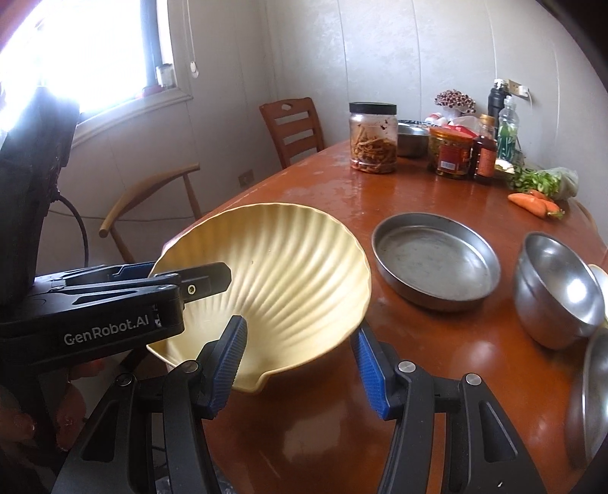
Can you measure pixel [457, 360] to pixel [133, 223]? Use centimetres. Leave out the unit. 102
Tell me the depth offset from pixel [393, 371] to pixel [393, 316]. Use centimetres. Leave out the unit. 10
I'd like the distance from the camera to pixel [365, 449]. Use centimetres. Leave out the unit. 10
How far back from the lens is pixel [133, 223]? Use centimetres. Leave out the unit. 75
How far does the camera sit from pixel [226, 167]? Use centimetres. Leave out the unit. 112
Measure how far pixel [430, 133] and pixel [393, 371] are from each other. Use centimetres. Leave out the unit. 49
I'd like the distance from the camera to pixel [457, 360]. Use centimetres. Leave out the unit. 13
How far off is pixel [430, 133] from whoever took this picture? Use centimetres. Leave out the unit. 38
